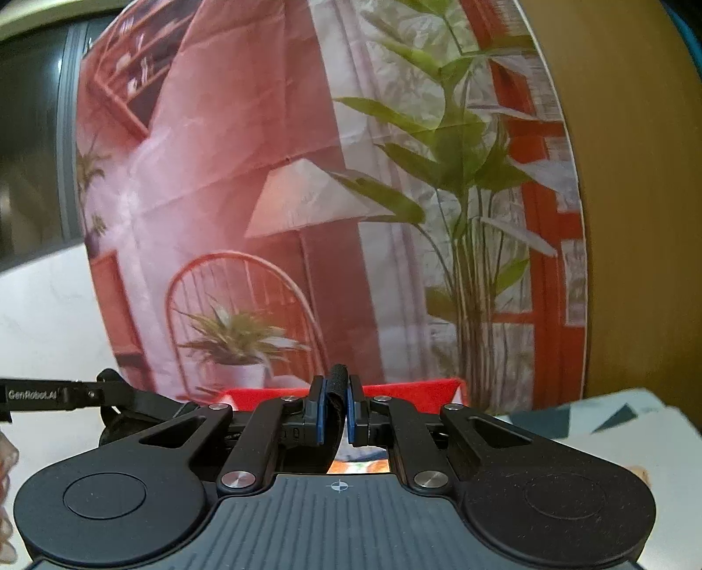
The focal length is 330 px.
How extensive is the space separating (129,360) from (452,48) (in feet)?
3.624

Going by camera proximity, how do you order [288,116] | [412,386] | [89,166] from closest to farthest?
1. [412,386]
2. [288,116]
3. [89,166]

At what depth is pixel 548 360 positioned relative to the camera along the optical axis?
0.486 metres

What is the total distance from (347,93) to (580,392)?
27.12 inches

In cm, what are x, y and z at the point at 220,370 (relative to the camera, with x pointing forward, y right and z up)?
(73.0, -27.4, -15.4)

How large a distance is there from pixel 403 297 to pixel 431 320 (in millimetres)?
63

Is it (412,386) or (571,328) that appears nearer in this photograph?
(412,386)

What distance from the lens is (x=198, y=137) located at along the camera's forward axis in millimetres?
583

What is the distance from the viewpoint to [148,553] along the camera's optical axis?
32 mm

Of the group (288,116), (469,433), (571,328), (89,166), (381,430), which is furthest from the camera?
(89,166)

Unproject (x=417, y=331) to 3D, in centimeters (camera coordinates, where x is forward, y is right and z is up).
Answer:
(56.4, 14.2, -4.5)

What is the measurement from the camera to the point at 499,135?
0.423m

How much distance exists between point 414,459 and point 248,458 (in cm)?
3.5

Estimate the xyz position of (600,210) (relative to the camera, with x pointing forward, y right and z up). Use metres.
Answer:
(0.383, 0.426, 0.154)

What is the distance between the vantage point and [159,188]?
2.122 feet

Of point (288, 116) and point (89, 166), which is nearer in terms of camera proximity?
point (288, 116)

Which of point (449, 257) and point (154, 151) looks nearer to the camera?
point (449, 257)

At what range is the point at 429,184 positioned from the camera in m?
0.487

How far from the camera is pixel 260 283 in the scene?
0.630 metres

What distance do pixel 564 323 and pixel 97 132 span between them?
1.247 meters

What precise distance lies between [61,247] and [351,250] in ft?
3.698

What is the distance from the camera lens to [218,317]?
686 mm

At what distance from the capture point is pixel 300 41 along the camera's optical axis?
466 millimetres
